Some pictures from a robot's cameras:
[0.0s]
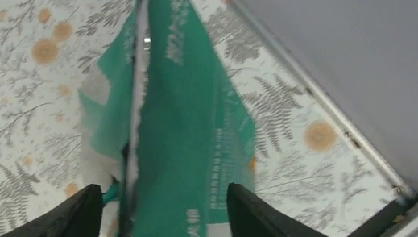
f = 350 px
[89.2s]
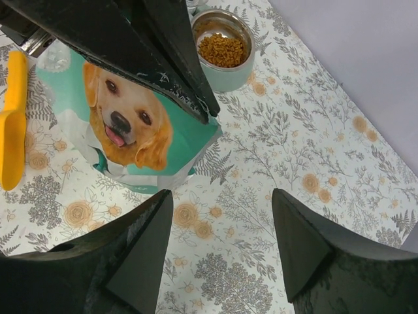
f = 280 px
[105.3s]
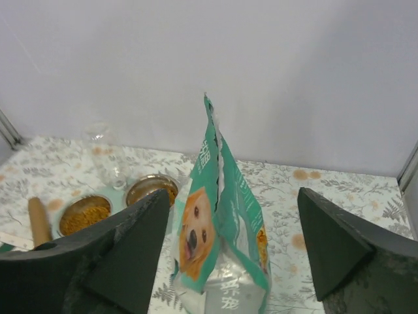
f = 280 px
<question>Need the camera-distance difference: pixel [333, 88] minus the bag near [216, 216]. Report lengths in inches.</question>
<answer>12.5 in</answer>
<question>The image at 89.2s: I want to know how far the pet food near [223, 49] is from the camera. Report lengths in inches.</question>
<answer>22.3 in</answer>
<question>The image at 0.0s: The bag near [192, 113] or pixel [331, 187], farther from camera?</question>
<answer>pixel [331, 187]</answer>
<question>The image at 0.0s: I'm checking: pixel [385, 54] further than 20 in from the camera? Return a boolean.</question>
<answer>false</answer>
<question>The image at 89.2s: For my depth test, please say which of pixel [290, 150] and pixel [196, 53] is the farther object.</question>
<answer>pixel [290, 150]</answer>
